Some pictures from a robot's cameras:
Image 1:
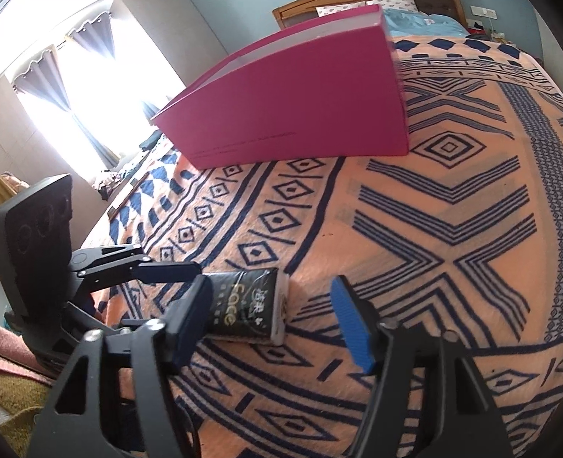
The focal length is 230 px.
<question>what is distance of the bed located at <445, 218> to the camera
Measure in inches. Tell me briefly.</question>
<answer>It's 4.7 in away.</answer>
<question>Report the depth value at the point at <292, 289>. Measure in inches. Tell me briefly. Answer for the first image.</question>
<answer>About 5.7 in from the camera.</answer>
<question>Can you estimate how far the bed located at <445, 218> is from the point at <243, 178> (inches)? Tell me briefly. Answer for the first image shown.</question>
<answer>Estimated: 7.9 in.</answer>
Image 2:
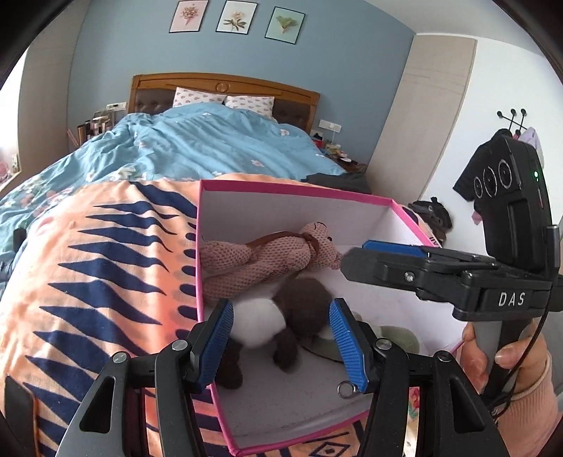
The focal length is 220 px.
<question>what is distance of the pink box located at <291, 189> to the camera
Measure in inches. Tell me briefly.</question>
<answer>It's 10.1 in away.</answer>
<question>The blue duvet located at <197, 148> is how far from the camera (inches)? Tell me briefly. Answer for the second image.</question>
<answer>The blue duvet located at <197, 148> sits about 31.8 in away.</answer>
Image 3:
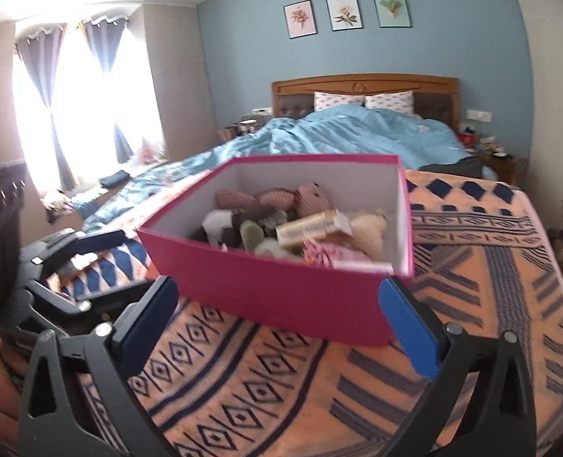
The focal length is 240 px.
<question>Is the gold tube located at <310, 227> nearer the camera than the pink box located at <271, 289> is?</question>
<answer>no</answer>
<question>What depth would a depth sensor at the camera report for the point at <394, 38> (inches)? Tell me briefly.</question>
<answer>It's about 54.2 in away.</answer>
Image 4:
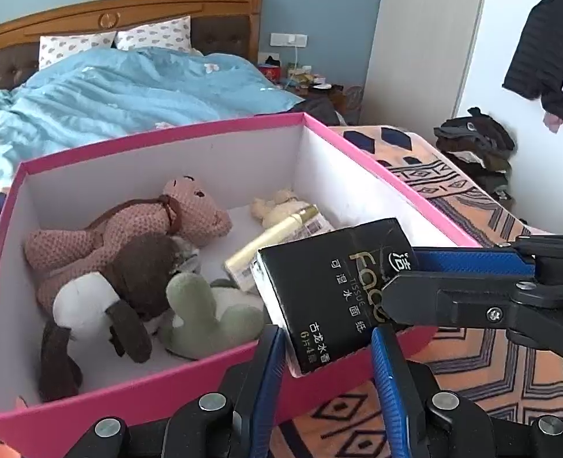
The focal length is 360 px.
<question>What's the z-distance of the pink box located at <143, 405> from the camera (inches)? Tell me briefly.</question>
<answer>Close to 5.0 in.</answer>
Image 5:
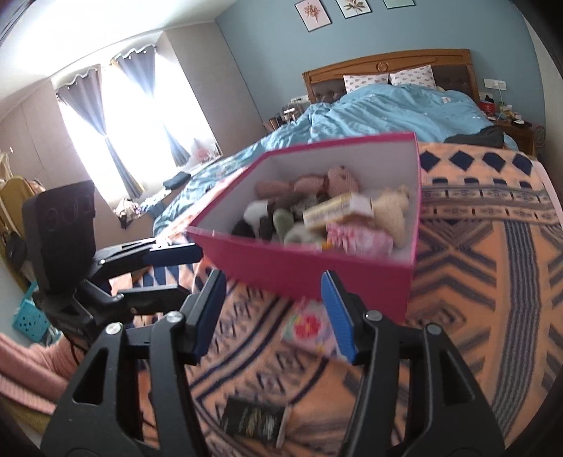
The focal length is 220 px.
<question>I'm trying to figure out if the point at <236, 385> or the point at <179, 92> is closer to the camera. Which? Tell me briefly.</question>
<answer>The nearer one is the point at <236, 385>.</answer>
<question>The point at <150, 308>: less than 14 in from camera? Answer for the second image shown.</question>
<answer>yes</answer>
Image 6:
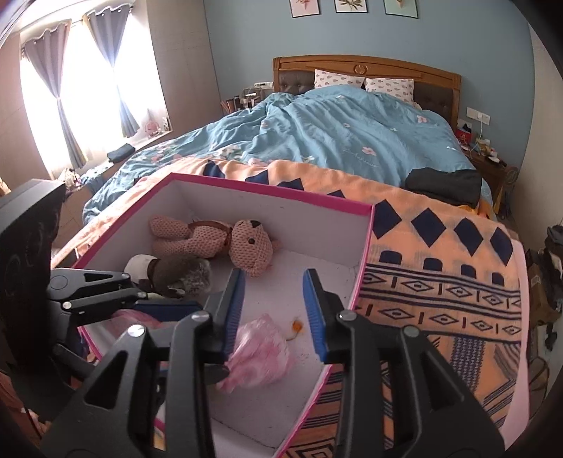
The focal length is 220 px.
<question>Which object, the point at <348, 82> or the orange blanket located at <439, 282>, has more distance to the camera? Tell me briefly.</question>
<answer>The point at <348, 82> is the farther one.</answer>
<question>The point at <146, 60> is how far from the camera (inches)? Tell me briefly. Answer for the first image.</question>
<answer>66.5 in or so.</answer>
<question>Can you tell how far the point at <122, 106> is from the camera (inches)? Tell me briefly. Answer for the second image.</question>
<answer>51.5 in or so.</answer>
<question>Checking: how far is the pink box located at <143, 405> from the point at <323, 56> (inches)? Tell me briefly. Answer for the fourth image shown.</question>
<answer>Close to 95.5 in.</answer>
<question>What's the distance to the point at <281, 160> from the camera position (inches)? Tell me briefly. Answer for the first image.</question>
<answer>Around 9.1 in.</answer>
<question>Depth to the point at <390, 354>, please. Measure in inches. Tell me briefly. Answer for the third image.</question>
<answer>7.5 in.</answer>
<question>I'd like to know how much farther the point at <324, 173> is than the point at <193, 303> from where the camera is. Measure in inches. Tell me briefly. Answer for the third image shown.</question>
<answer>3.3 in.</answer>
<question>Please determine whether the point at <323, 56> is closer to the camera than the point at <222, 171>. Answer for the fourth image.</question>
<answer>no</answer>
